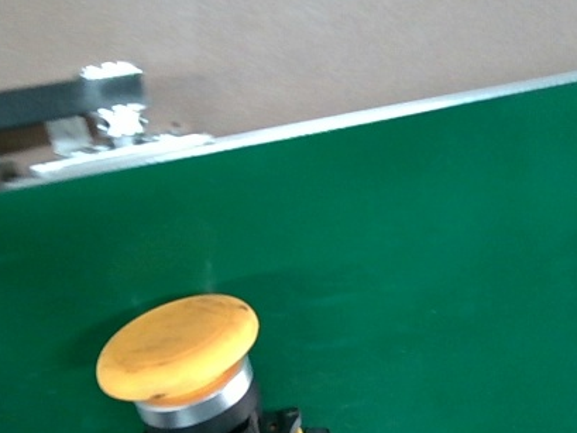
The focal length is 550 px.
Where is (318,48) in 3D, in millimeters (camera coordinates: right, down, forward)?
(12, -67, 225)

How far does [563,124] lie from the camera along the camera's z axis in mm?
175

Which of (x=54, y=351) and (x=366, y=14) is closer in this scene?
(x=54, y=351)

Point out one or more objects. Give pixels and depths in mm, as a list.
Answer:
- yellow-capped button (179, 360): 123 mm

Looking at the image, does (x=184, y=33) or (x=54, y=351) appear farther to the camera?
(x=184, y=33)

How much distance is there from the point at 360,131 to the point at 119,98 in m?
0.077

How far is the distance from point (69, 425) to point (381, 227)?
0.358 feet

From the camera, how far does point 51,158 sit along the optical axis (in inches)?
7.93

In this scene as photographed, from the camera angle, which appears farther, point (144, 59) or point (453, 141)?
point (144, 59)

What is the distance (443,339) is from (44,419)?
0.412ft

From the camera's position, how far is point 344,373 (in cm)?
17.1

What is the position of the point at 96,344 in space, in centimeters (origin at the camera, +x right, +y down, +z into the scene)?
(-5.5, 3.7, 15.1)

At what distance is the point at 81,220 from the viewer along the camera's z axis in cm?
14.4

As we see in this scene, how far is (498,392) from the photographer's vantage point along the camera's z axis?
187mm

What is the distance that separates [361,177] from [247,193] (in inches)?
1.34

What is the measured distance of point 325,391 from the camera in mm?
171

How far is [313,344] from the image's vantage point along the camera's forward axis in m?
0.167

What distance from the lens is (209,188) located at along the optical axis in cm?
15.1
